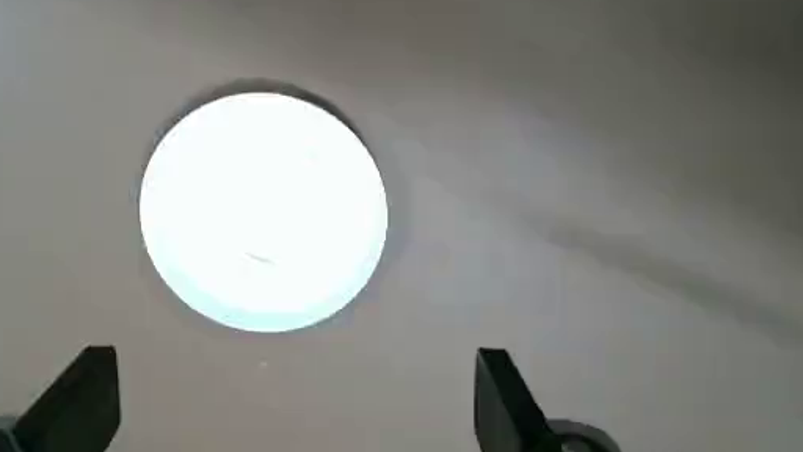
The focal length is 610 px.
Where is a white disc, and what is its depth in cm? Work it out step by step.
Pixel: (264, 207)
Opposite edges: (140, 212), (386, 212)
Size in pixels = 386 - 140 = 246 px
Actual size ≈ 18.6 cm
Depth = focal length · actual size / size in pixels = 610 · 18.6 / 246 = 46.1 cm
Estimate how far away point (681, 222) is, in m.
0.459
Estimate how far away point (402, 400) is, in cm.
49.8
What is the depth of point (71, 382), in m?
0.121
